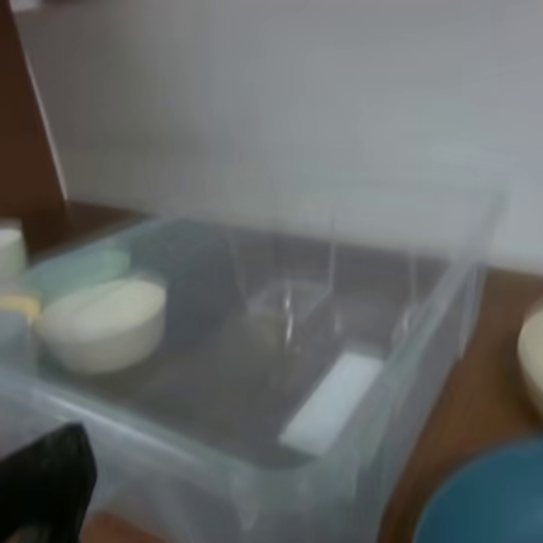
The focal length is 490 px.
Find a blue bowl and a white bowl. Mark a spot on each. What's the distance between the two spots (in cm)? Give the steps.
Blue bowl: at (513, 500), depth ~ 26.8 cm
White bowl: at (101, 325), depth ~ 37.8 cm
Offset in the image plane ~ 29.0 cm
Depth offset = 37.8 - 26.8 = 11.0 cm
Distance = sqrt(offset in the image plane**2 + depth offset**2) = sqrt(29.0**2 + 11.0**2) = 31.0 cm
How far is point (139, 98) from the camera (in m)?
0.84
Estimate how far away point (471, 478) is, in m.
0.26
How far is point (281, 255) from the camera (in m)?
0.56
